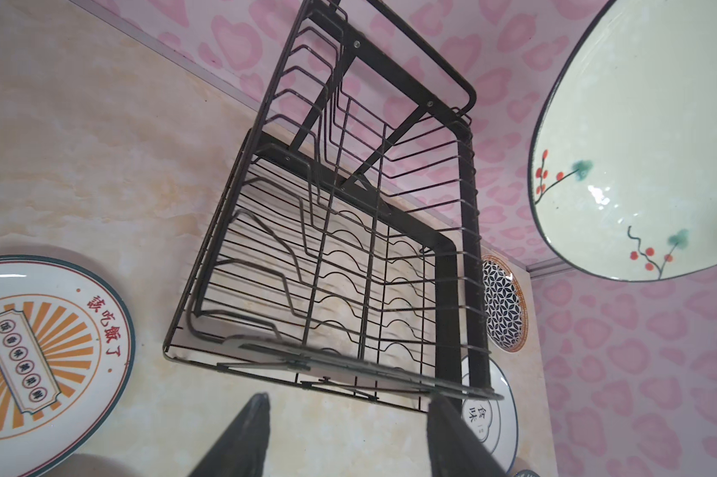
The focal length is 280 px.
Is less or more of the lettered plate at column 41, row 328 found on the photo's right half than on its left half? less
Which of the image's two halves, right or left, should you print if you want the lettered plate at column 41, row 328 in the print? left
